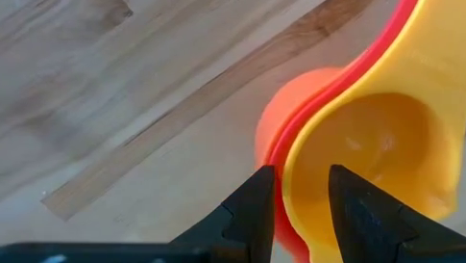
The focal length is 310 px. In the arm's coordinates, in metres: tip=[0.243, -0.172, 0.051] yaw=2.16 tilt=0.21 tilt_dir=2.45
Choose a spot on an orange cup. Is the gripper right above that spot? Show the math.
Orange cup: at (284, 123)
Going straight down, the gripper lands at: (303, 176)
Gap right in the picture ≈ -0.005 m
Gap up in the picture ≈ 0.018 m
Picture right, in the arm's axes = (cos(yaw), sin(yaw)) = (cos(2.16), sin(2.16)) = (-0.556, 0.831)
Picture up, in the arm's axes = (-sin(yaw), cos(yaw)) = (-0.831, -0.556)
Move = gap right · picture right + gap up · picture up = -0.005 · (-0.556, 0.831) + 0.018 · (-0.831, -0.556) = (-0.012, -0.014) m
Goal = tip + move = (0.243, -0.172) + (-0.012, -0.014) = (0.231, -0.186) m
Length of the move = √((-0.012)² + (-0.014)²) = 0.018 m
Lined up (within 0.02 m)? 0.018 < 0.02, so yes
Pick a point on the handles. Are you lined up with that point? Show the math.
Handles: at (457, 22)
Going straight down, the gripper lands at: (303, 176)
Gap right in the picture ≈ 0.051 m
Gap up in the picture ≈ 0.053 m
Picture right, in the arm's axes = (cos(yaw), sin(yaw)) = (cos(2.16), sin(2.16)) = (-0.556, 0.831)
Picture up, in the arm's axes = (-sin(yaw), cos(yaw)) = (-0.831, -0.556)
Move = gap right · picture right + gap up · picture up = 0.051 · (-0.556, 0.831) + 0.053 · (-0.831, -0.556) = (-0.072, 0.013) m
Goal = tip + move = (0.243, -0.172) + (-0.072, 0.013) = (0.171, -0.159) m
Length of the move = √((-0.072)² + 0.013²) = 0.073 m
Lined up (within 0.02 m)? 0.073 ≥ 0.02, so no
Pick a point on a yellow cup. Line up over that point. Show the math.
Yellow cup: at (389, 143)
Going straight down, the gripper lands at: (303, 176)
Gap right in the picture ≈ 0.043 m
Gap up in the picture ≈ 0.004 m
Picture right, in the arm's axes = (cos(yaw), sin(yaw)) = (cos(2.16), sin(2.16)) = (-0.556, 0.831)
Picture up, in the arm's axes = (-sin(yaw), cos(yaw)) = (-0.831, -0.556)
Move = gap right · picture right + gap up · picture up = 0.043 · (-0.556, 0.831) + 0.004 · (-0.831, -0.556) = (-0.027, 0.034) m
Goal = tip + move = (0.243, -0.172) + (-0.027, 0.034) = (0.216, -0.138) m
Length of the move = √((-0.027)² + 0.034²) = 0.043 m
Already lined up (within 0.02 m)? 0.043 ≥ 0.02, so no
